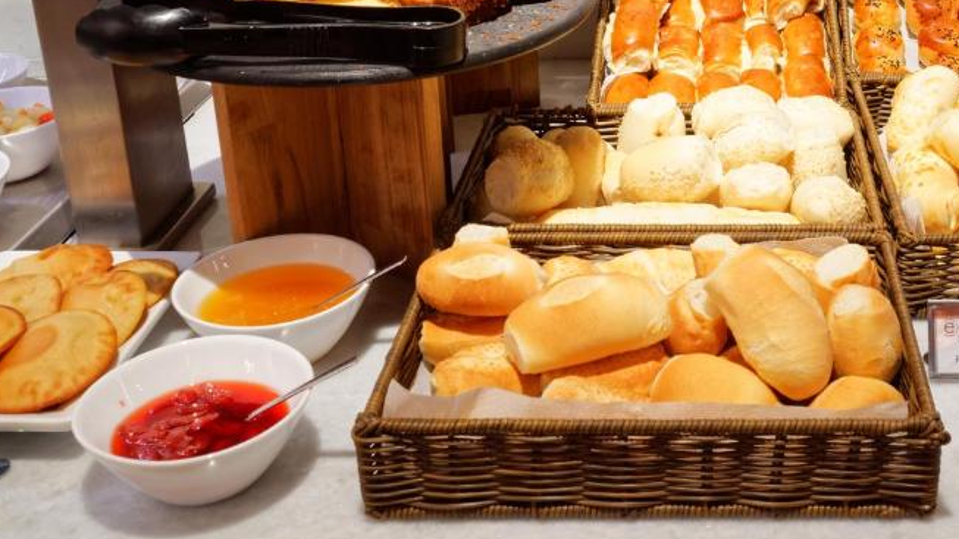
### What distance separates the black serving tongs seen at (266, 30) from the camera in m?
1.18

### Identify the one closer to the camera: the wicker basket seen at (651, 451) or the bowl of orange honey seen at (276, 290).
wicker basket

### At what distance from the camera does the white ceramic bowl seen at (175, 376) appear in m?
1.21

